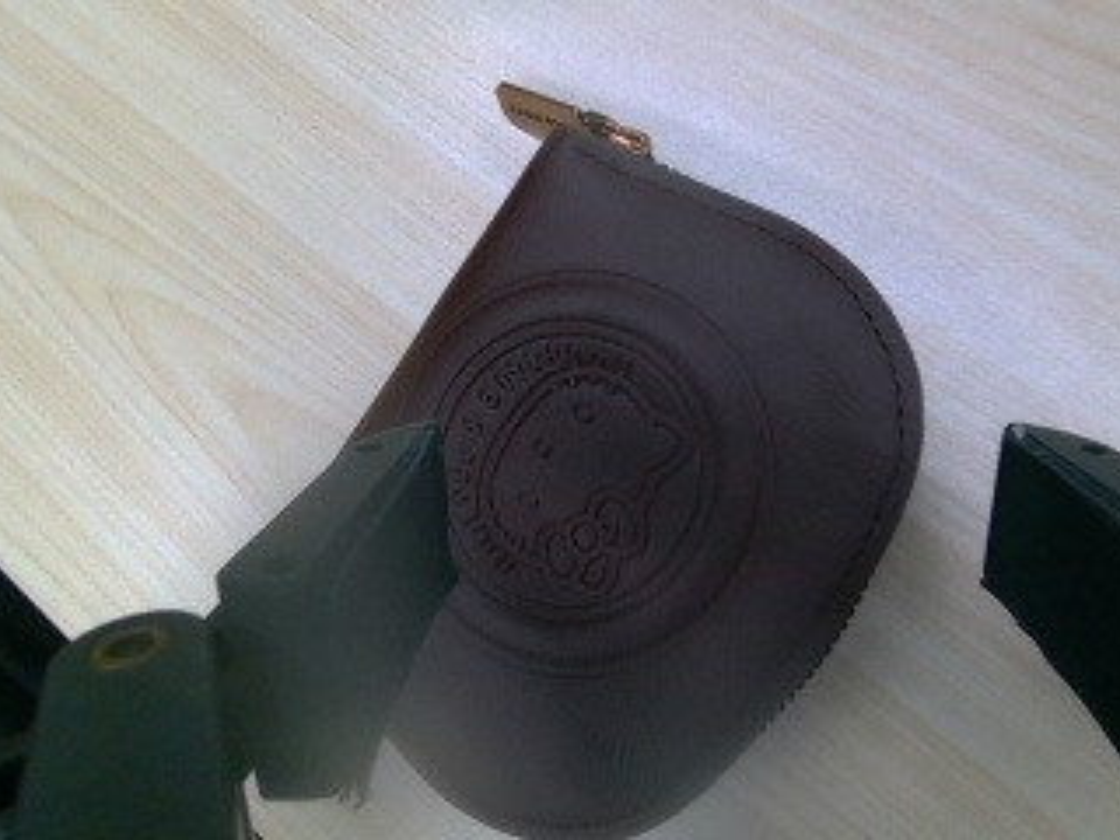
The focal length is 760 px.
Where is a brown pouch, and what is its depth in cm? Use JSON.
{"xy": [659, 369], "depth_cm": 12.0}
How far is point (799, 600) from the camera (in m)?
0.117
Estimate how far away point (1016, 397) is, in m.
0.134
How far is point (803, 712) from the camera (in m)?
0.141
